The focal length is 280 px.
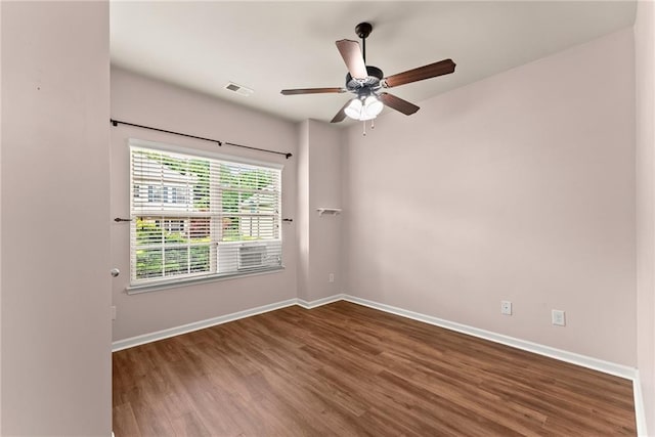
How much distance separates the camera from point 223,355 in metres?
2.56

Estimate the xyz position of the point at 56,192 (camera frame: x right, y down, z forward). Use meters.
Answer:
(-0.99, -0.09, 1.02)

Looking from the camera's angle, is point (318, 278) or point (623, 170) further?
point (318, 278)

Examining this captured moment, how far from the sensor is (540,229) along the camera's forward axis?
2.57 m

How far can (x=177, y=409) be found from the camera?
1.82 meters

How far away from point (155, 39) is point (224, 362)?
2.74 metres

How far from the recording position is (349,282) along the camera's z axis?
4.31 metres

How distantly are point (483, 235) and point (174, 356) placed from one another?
3.24m

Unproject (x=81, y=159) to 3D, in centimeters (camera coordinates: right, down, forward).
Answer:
(-98, -24, 111)

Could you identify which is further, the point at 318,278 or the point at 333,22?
the point at 318,278

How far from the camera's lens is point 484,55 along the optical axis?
8.20 ft

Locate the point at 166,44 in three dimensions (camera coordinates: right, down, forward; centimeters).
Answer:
(-133, -143, 230)

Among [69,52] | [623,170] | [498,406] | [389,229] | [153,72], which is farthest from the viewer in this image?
[389,229]

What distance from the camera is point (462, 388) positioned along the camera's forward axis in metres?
2.04

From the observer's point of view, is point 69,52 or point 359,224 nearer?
point 69,52

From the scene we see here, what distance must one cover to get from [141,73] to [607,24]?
4.00 m

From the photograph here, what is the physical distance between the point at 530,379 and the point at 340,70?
3081 millimetres

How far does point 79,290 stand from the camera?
3.64ft

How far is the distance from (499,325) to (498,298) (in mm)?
275

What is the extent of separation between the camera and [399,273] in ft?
12.0

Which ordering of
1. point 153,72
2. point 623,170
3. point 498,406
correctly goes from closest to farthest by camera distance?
point 498,406 → point 623,170 → point 153,72

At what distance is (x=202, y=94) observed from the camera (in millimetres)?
3236

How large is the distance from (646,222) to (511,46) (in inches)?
67.0
